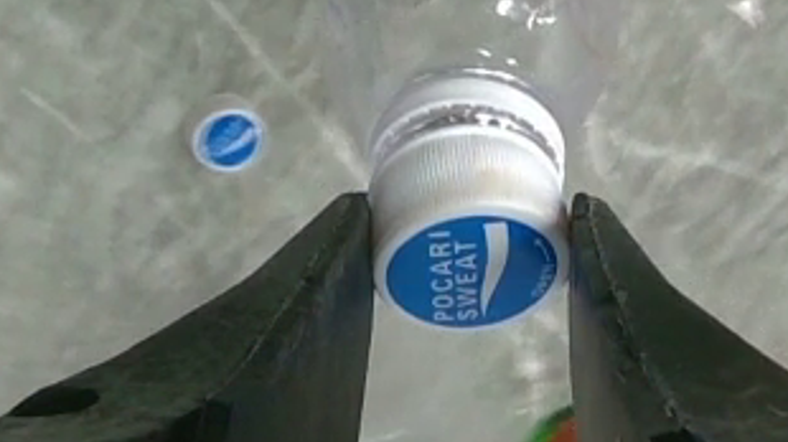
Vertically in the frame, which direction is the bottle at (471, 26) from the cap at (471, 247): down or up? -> Up
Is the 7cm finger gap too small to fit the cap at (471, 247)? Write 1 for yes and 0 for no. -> 0
